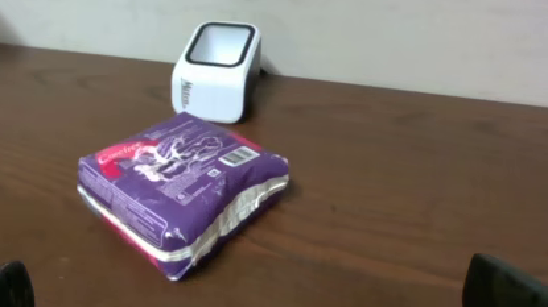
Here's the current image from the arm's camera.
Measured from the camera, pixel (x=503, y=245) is 13.7 inches away.
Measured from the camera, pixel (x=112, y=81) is 23.4 inches away.
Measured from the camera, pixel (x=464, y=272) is 12.8 inches away.
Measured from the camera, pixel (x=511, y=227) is 14.4 inches away.
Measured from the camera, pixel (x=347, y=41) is 22.6 inches away.
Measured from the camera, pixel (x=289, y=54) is 23.8 inches away.
